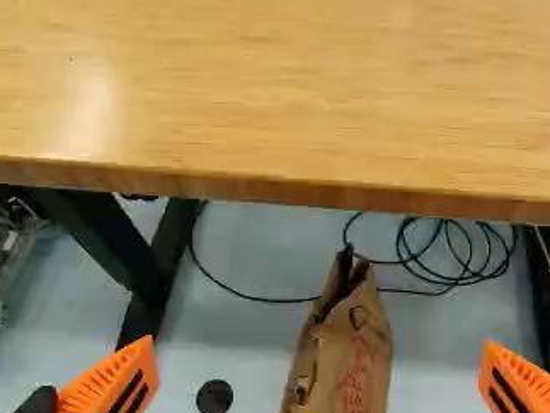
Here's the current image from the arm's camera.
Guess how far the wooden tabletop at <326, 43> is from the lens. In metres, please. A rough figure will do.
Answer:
0.26 m
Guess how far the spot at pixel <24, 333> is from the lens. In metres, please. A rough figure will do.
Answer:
0.93 m
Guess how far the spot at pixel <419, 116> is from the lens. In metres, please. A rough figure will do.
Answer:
0.22 m
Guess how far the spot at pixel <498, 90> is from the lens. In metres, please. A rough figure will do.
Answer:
0.23 m
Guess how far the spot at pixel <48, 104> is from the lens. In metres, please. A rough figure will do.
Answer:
0.24 m
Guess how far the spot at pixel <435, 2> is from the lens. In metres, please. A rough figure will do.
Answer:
0.28 m
